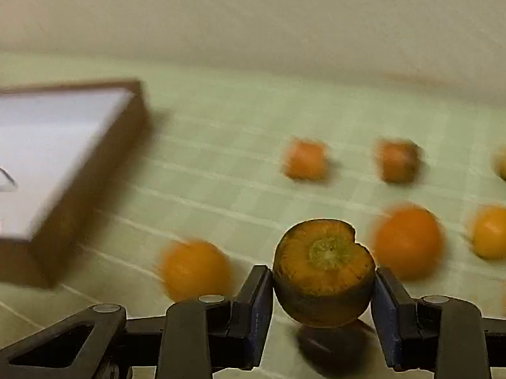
- the orange carrot stub at pixel (307, 155) width, estimated: 1.2 inches.
- further back: the orange carrot stub at pixel (307, 155) or the orange-brown fruit at pixel (321, 271): The orange carrot stub.
